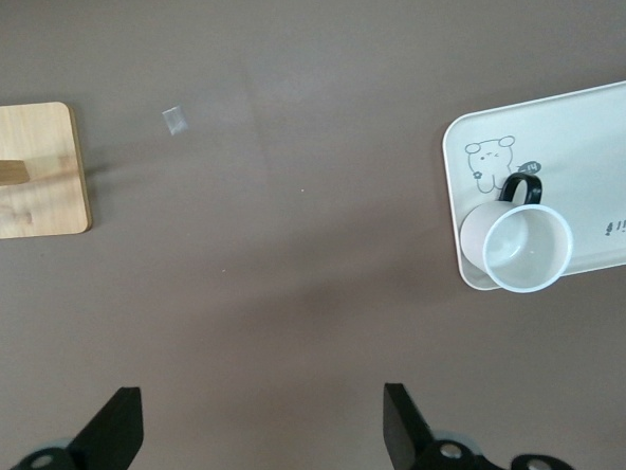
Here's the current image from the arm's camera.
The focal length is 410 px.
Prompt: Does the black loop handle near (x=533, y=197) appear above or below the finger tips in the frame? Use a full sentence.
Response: The black loop handle near (x=533, y=197) appears above the finger tips in the frame.

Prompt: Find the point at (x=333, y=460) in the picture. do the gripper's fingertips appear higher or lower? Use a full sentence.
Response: In the picture, the gripper's fingertips appear higher than the point at (x=333, y=460).

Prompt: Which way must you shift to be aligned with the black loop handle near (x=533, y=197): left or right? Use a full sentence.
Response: Relative to my fingers, the black loop handle near (x=533, y=197) is on my right.

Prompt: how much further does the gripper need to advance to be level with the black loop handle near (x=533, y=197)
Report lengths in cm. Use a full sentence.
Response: Along where the gripper points, the separation between its tips and the black loop handle near (x=533, y=197) is 27.4 cm.

